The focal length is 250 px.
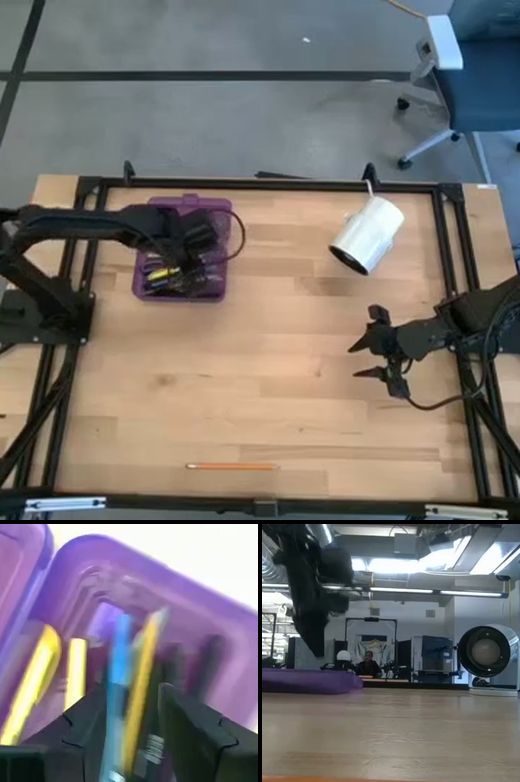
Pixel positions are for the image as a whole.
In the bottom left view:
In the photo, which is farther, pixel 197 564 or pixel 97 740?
pixel 197 564

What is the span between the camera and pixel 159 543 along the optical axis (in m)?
0.18

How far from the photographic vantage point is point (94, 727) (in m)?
0.07

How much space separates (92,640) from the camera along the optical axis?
0.584 ft

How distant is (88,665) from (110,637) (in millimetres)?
26

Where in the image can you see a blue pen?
(119, 660)

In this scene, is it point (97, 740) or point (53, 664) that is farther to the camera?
point (53, 664)

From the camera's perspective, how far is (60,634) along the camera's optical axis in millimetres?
176

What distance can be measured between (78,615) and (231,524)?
0.403ft

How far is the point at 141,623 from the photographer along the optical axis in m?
0.18

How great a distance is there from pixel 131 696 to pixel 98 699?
0.240ft

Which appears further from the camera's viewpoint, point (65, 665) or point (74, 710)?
point (65, 665)

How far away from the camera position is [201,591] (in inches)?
7.14

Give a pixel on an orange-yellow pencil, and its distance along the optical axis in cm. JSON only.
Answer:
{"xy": [144, 665], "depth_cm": 16.0}

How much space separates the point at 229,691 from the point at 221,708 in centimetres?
1.3

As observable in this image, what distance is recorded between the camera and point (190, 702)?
87 millimetres

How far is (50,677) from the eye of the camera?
17.2cm

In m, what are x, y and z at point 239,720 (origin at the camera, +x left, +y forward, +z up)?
(-0.078, 0.188, -0.048)

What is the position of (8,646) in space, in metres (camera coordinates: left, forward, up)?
(0.087, 0.174, 0.005)
